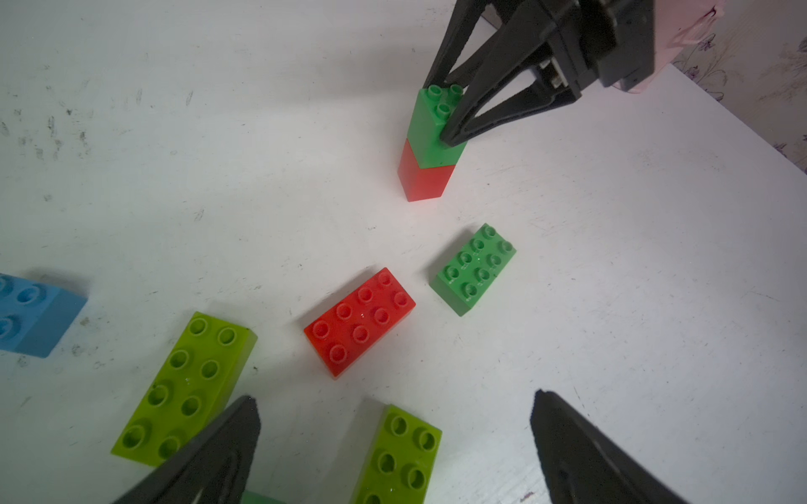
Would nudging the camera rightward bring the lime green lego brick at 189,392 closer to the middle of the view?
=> no
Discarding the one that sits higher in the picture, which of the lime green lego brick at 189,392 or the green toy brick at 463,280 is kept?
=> the lime green lego brick
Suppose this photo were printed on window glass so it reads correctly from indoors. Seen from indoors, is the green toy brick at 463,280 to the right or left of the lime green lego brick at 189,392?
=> right
